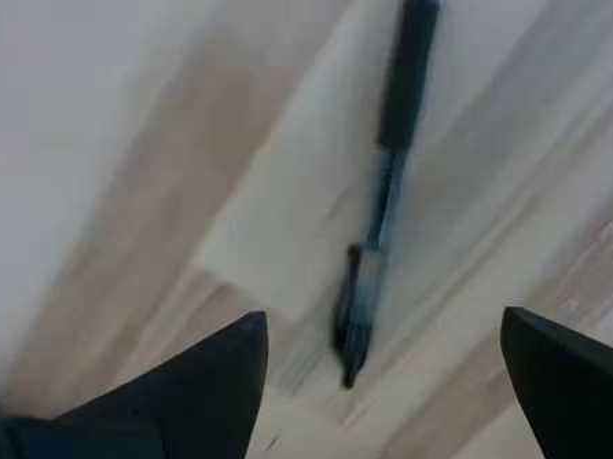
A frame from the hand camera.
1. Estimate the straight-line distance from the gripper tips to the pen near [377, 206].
About 5.0 cm.
